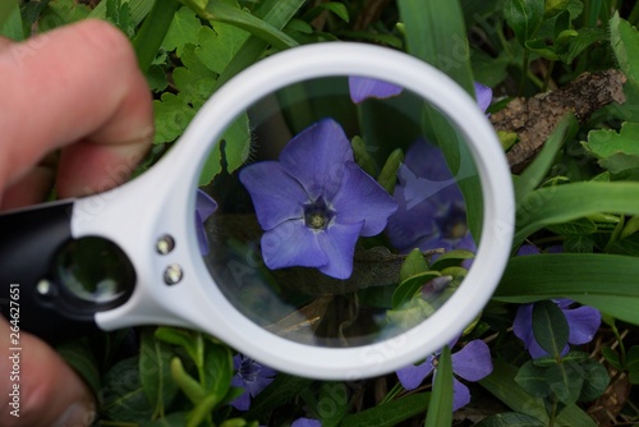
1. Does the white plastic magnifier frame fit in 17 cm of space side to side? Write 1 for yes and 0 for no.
1
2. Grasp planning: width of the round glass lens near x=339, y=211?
Probably around 8.1 cm.
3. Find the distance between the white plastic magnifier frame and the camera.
The camera is 36.3 cm from the white plastic magnifier frame.
